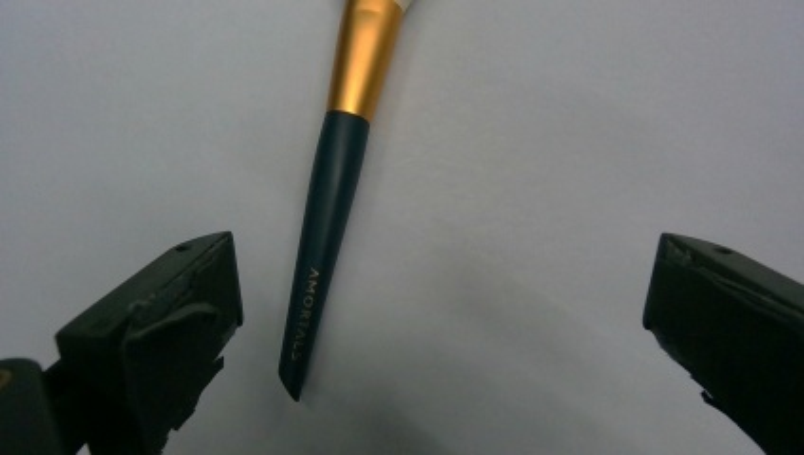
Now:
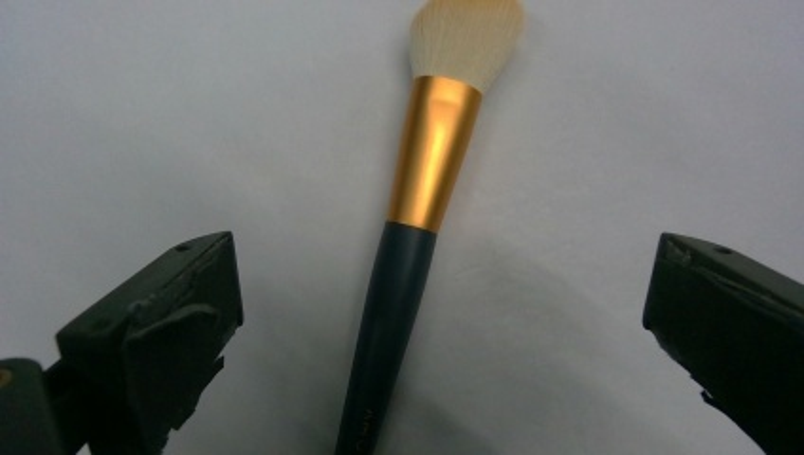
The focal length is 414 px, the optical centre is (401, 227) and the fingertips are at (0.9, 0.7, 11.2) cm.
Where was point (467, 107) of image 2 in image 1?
[390, 19]
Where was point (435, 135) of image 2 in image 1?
[362, 39]
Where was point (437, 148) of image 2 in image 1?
[364, 49]
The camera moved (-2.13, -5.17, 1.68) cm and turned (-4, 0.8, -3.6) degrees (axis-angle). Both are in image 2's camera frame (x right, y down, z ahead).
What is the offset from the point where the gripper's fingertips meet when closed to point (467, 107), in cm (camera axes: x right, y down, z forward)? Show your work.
Same point in image 1: (390, 19)
Lens distortion: small
Corrected for the turn = (390, 19) rotated by (4, -0.8, 3.6) degrees = (398, -19)
Shift in y = -19 - 107 = -126 px
Pixels from centre = -19 - 227 = -246 px
Depth = (focal length * move down - pixels from centre * move ahead) / shift = (414 * (-5.17) - (-246) * 1.68) / (-126) = (-2140.38 - (-413.28)) / (-126) = -1727.1 / (-126) = 13.7 cm
Right of the camera = (x - centre x) * depth / focal length = (467 - 401) * 13.7 / 414 = 2.2 cm
Down from the camera = (y - centre y) * depth / focal length = (107 - 227) * 13.7 / 414 = -4.0 cm
Offset = (right, down, depth) - fingertips = (2.2, -4.0, 13.7) - (0.9, 0.7, 11.2) = (1.3, -4.7, 2.5) cm
Is that point where the fingertips would close? no
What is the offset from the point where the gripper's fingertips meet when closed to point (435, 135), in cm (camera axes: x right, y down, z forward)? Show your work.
Same point in image 1: (362, 39)
Lens distortion: small
Corrected for the turn = (362, 39) rotated by (4, -0.8, 3.6) degrees = (368, 0)
Shift in y = 0 - 135 = -135 px
Pixels from centre = 0 - 227 = -227 px
Depth = (focal length * move down - pixels from centre * move ahead) / shift = (414 * (-5.17) - (-227) * 1.68) / (-135) = (-2140.38 - (-381.36)) / (-135) = -1759.02 / (-135) = 13.0 cm
Right of the camera = (x - centre x) * depth / focal length = (435 - 401) * 13.0 / 414 = 1.1 cm
Down from the camera = (y - centre y) * depth / focal length = (135 - 227) * 13.0 / 414 = -2.9 cm
Offset = (right, down, depth) - fingertips = (1.1, -2.9, 13.0) - (0.9, 0.7, 11.2) = (0.2, -3.6, 1.8) cm
Is that point where the fingertips would close? no
